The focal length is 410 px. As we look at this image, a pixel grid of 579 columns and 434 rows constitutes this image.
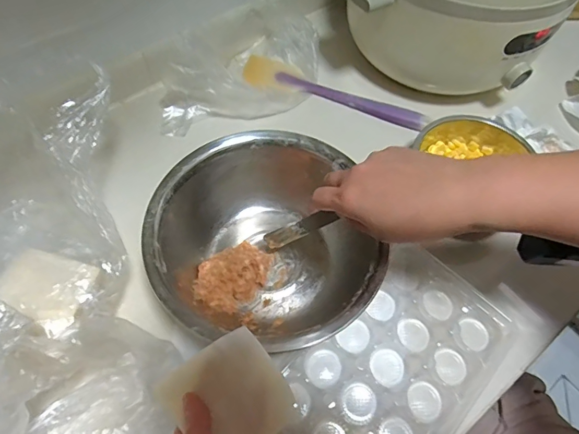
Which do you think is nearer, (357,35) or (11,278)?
(11,278)

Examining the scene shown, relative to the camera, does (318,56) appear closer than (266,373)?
No

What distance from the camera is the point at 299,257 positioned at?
1.465 feet

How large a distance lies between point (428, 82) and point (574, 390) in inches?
41.18

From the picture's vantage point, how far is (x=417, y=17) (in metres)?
0.459

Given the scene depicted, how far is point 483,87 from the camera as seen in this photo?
1.737ft

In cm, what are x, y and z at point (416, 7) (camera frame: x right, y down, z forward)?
(14.0, -23.0, 44.9)

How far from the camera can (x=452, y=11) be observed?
0.434m

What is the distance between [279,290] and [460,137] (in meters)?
0.296

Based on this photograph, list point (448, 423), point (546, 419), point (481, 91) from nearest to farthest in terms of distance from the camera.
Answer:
point (448, 423) < point (546, 419) < point (481, 91)

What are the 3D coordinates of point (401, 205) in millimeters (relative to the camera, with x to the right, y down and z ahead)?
(76, -8, 278)

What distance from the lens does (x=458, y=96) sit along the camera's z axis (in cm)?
54.9

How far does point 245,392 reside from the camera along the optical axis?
0.294m

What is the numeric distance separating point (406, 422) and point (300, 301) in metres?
0.145

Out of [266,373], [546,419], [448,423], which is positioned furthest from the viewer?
[546,419]

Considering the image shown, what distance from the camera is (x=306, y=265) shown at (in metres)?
0.442

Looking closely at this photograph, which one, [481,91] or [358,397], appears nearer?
[358,397]

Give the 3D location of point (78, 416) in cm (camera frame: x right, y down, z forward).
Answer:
(-18.4, 17.4, 35.8)

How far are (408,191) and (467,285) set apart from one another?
186mm

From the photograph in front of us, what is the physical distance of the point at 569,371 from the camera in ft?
3.702

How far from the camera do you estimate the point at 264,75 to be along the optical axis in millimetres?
568

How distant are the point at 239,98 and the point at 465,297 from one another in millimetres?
336

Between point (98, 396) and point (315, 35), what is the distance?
1.617ft
